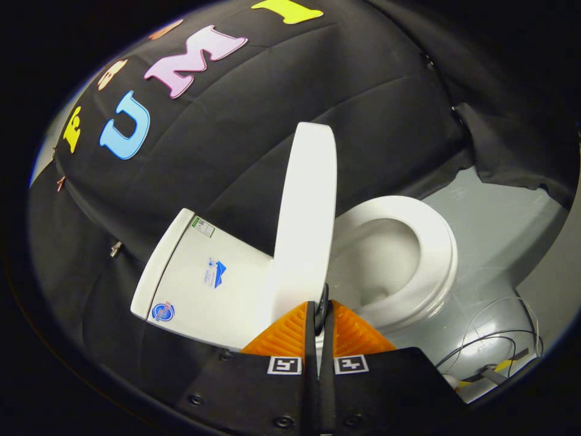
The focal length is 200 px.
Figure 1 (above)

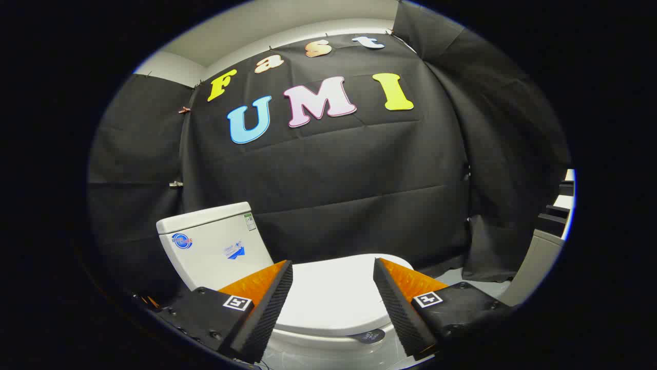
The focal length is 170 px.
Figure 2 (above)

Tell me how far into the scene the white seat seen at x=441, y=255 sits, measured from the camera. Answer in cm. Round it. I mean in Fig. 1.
The white seat seen at x=441, y=255 lies at roughly 25 centimetres from the camera.

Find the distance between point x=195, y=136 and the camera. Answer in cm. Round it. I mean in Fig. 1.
By my estimate, point x=195, y=136 is 61 centimetres from the camera.

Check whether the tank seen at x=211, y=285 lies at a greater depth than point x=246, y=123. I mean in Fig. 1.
no

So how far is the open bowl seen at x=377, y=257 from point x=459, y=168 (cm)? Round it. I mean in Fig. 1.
Straight-line distance, the open bowl seen at x=377, y=257 to point x=459, y=168: 76 centimetres.

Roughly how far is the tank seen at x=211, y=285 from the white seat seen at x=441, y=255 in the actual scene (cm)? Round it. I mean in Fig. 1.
From the tank seen at x=211, y=285 to the white seat seen at x=441, y=255 it is 48 centimetres.

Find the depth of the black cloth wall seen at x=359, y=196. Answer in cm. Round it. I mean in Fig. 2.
Seen from the camera, the black cloth wall seen at x=359, y=196 lies at a depth of 78 centimetres.

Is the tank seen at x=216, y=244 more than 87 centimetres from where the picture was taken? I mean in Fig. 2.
no

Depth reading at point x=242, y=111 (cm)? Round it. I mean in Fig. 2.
The camera depth at point x=242, y=111 is 84 centimetres.

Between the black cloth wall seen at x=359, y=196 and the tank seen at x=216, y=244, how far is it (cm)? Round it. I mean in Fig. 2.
The Euclidean distance from the tank seen at x=216, y=244 to the black cloth wall seen at x=359, y=196 measures 63 centimetres.

